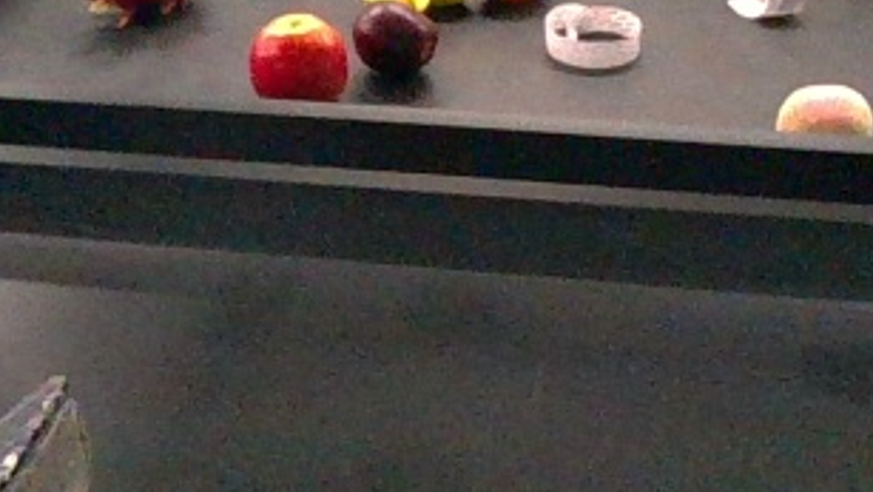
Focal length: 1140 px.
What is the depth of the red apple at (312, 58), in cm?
106.9
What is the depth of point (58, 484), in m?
0.092
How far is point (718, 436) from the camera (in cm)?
69.8
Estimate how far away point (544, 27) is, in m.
1.228
